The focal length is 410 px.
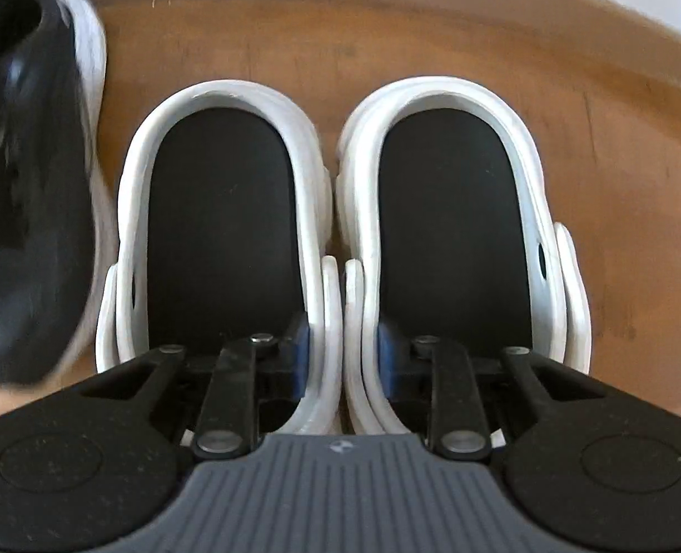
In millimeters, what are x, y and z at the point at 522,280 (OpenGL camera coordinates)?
(70, -3, -148)

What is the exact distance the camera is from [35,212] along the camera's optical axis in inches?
6.71

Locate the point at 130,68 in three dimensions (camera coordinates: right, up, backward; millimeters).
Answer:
(-141, 133, -220)

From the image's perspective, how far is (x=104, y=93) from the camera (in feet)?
0.727

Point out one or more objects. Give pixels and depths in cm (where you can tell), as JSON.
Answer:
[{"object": "floor", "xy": [642, 218], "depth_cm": 23.0}, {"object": "white clogs", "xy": [347, 228]}]

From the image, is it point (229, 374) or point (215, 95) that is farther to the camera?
point (215, 95)

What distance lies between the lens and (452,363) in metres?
0.087

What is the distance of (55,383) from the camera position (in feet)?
0.663

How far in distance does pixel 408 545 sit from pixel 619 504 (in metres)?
0.030

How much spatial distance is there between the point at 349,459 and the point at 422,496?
0.013 m

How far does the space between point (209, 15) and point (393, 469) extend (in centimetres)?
26.9

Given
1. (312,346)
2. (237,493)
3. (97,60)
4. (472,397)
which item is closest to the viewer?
(237,493)

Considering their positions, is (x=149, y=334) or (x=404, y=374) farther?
(x=149, y=334)

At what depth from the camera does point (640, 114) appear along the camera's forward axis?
0.236 metres

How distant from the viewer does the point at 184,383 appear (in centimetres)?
8.6

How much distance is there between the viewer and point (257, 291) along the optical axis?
14.6cm

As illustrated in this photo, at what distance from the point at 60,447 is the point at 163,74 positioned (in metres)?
0.244

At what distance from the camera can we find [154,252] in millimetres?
145
